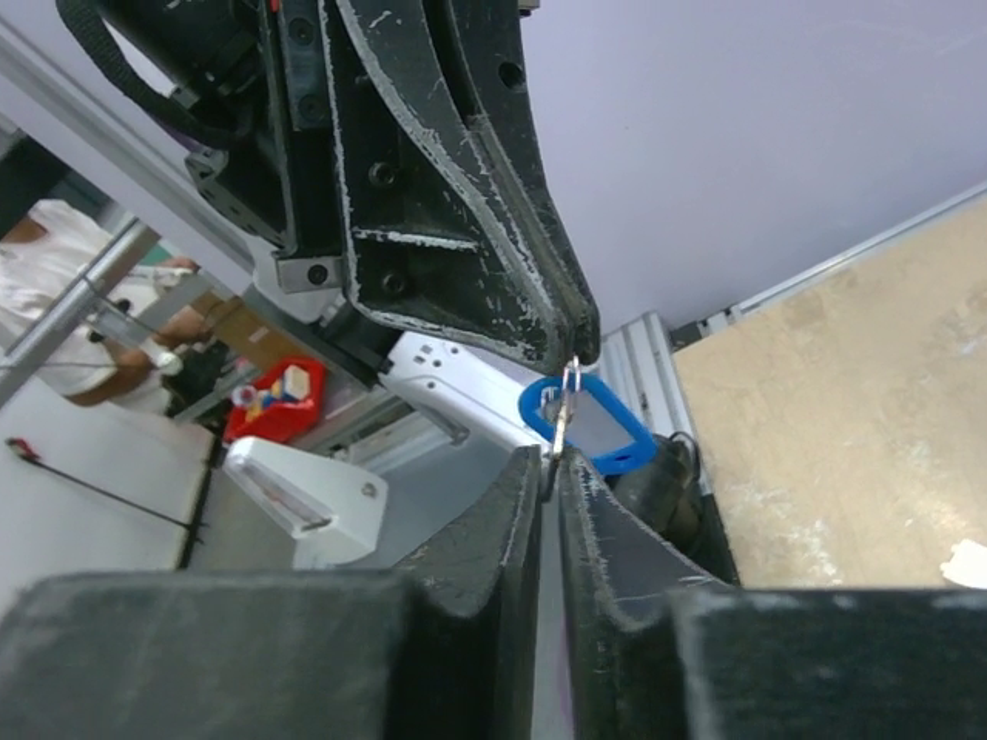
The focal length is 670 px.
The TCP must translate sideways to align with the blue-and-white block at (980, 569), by 29.5 cm to the right.
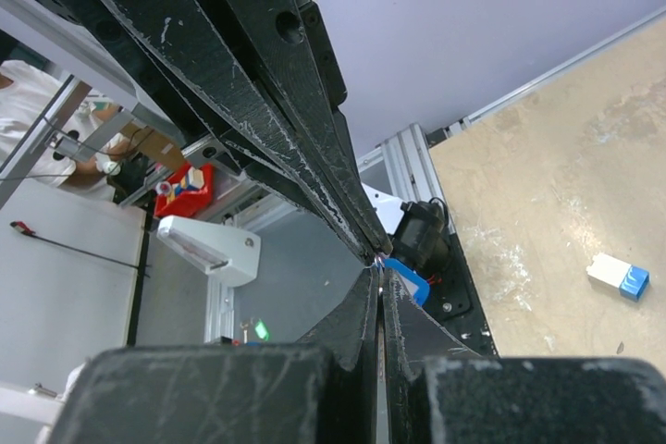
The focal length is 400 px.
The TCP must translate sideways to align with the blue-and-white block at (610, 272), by 27.4 cm to the right.
